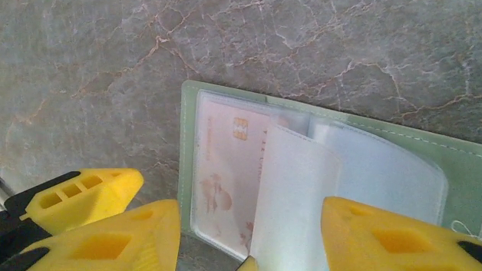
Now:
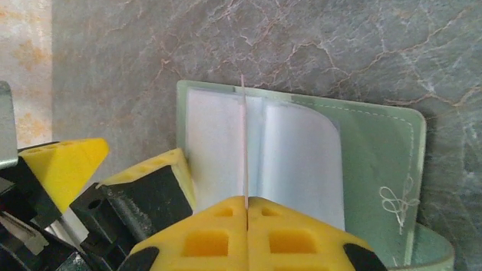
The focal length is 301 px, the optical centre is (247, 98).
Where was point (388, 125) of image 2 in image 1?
[456, 169]
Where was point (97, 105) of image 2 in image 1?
[54, 69]
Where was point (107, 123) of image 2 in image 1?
[72, 94]
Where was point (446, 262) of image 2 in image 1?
out of view
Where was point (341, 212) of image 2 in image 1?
hidden
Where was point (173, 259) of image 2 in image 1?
on the gripper
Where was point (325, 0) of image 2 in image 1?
[401, 20]
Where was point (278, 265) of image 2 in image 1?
on the gripper
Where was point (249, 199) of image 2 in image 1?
on the gripper
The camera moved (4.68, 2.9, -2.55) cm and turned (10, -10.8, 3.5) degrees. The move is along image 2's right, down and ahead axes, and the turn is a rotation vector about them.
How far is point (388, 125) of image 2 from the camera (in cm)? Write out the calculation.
Match in image 1: (456, 169)
Lens distortion: small
Corrected for the turn = (456, 169) rotated by (-10, 10.8, -3.5) degrees = (579, 228)
Disparity in x = 579 - 388 = 191 px
Pixels from centre = 579 - 247 = 332 px
Depth = (focal length * move right - pixels from centre * move ahead) / disparity = (301 * 4.68 - 332 * (-2.55)) / 191 = (1408.68 - (-846.6)) / 191 = 2255.28 / 191 = 11.8 cm
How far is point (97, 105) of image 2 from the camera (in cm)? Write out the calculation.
Match in image 1: (54, 69)
Lens distortion: small
Corrected for the turn = (54, 69) rotated by (-10, 10.8, -3.5) degrees = (126, 131)
Disparity in x = 126 - 97 = 29 px
Pixels from centre = 126 - 247 = -121 px
Depth = (focal length * move right - pixels from centre * move ahead) / disparity = (301 * 4.68 - (-121) * (-2.55)) / 29 = (1408.68 - 308.55) / 29 = 1100.13 / 29 = 37.9 cm
